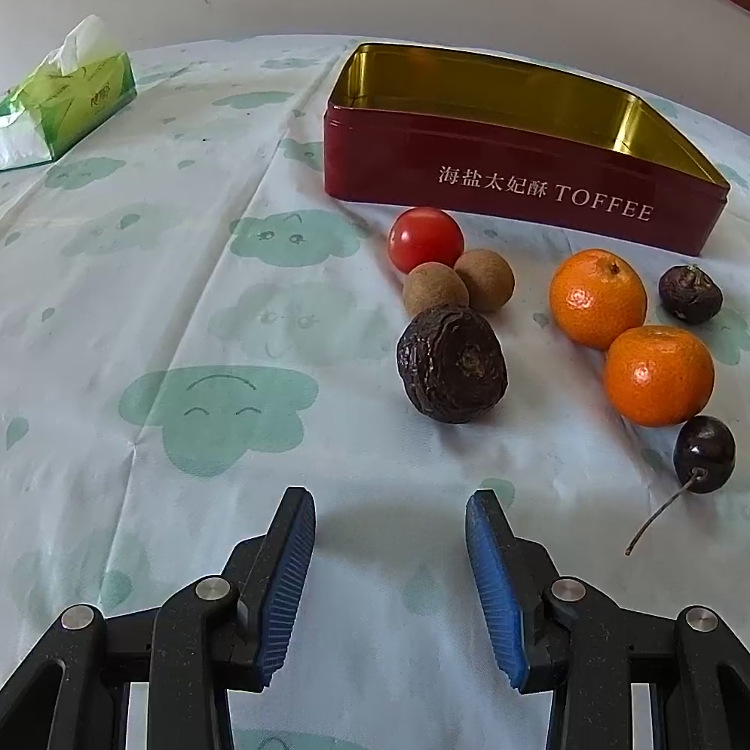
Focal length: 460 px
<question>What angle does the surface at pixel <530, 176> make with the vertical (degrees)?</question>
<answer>1 deg</answer>
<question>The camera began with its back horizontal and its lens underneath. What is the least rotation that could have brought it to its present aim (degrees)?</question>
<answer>37 deg</answer>
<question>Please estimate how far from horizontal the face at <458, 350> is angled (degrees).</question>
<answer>40 deg</answer>
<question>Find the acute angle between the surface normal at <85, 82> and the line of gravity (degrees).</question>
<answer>53 deg</answer>
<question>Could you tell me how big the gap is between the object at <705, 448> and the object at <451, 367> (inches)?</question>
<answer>2.5 in</answer>
